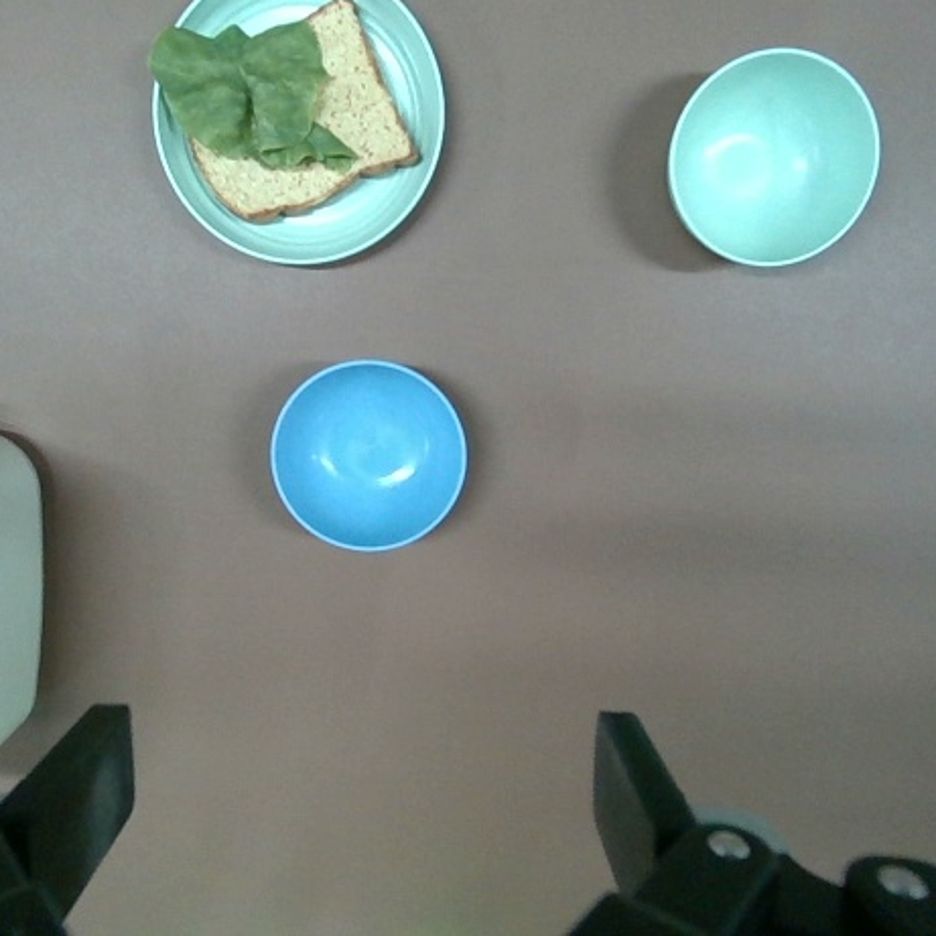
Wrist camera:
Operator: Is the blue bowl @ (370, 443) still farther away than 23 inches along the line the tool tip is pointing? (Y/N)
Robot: N
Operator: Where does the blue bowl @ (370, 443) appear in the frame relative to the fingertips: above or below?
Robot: above
